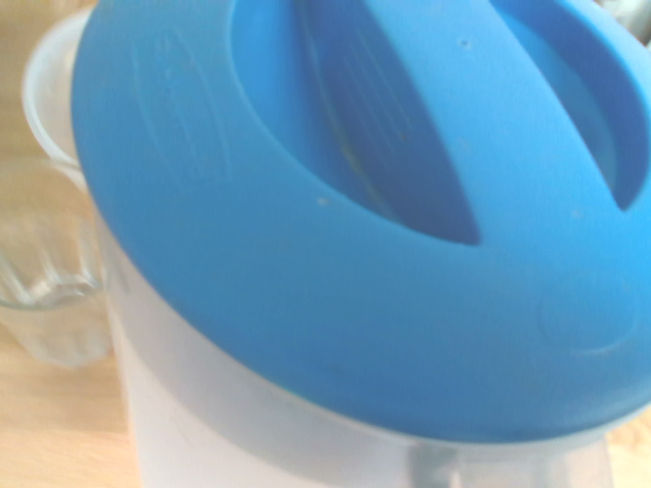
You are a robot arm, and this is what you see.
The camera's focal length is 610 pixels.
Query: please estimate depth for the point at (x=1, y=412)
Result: About 366 millimetres
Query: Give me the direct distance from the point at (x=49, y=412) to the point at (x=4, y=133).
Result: About 199 millimetres
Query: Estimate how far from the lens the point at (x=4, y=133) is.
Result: About 438 millimetres
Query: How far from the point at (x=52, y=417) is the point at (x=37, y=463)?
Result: About 26 millimetres
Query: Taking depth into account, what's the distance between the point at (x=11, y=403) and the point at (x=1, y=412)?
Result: About 7 millimetres
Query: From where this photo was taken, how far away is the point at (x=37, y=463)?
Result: About 360 millimetres
